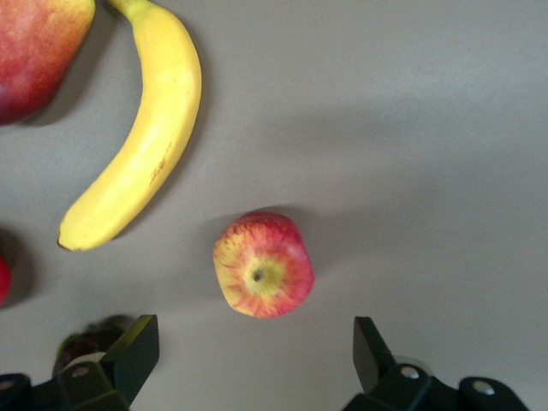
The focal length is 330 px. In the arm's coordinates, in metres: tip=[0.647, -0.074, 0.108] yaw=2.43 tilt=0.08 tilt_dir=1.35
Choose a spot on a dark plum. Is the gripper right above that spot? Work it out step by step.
Dark plum: pixel (78, 344)
Going straight down, the gripper lands at: (257, 292)
Gap right in the image: about -0.137 m
Gap up in the image: about -0.048 m
Image right, in the arm's axes = (cos(yaw), sin(yaw)) = (cos(2.43), sin(2.43)) = (-0.757, 0.653)
Image up, in the arm's axes = (-sin(yaw), cos(yaw)) = (-0.653, -0.757)
Move = gap right * image right + gap up * image up = -0.137 * (-0.757, 0.653) + (-0.048) * (-0.653, -0.757) = (0.135, -0.053) m
Goal = tip + move = (0.647, -0.074) + (0.135, -0.053) = (0.782, -0.127) m
Distance to move = sqrt(0.135^2 + (-0.053)^2) = 0.145 m
Lined up (within 0.02 m)? 0.145 >= 0.02, so no
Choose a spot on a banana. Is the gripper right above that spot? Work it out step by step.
Banana: pixel (141, 145)
Going straight down, the gripper lands at: (257, 292)
Gap right in the image: about -0.073 m
Gap up in the image: about 0.097 m
Image right, in the arm's axes = (cos(yaw), sin(yaw)) = (cos(2.43), sin(2.43)) = (-0.757, 0.653)
Image up, in the arm's axes = (-sin(yaw), cos(yaw)) = (-0.653, -0.757)
Move = gap right * image right + gap up * image up = -0.073 * (-0.757, 0.653) + 0.097 * (-0.653, -0.757) = (-0.008, -0.121) m
Goal = tip + move = (0.647, -0.074) + (-0.008, -0.121) = (0.639, -0.195) m
Distance to move = sqrt((-0.008)^2 + (-0.121)^2) = 0.121 m
Lined up (within 0.02 m)? 0.121 >= 0.02, so no
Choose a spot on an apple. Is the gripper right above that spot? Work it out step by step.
Apple: pixel (263, 265)
Going straight down, the gripper lands at: (257, 292)
Gap right in the image: about 0.004 m
Gap up in the image: about 0.018 m
Image right, in the arm's axes = (cos(yaw), sin(yaw)) = (cos(2.43), sin(2.43)) = (-0.757, 0.653)
Image up, in the arm's axes = (-sin(yaw), cos(yaw)) = (-0.653, -0.757)
Move = gap right * image right + gap up * image up = 0.004 * (-0.757, 0.653) + 0.018 * (-0.653, -0.757) = (-0.015, -0.011) m
Goal = tip + move = (0.647, -0.074) + (-0.015, -0.011) = (0.632, -0.085) m
Distance to move = sqrt((-0.015)^2 + (-0.011)^2) = 0.019 m
Lined up (within 0.02 m)? 0.019 < 0.02, so yes
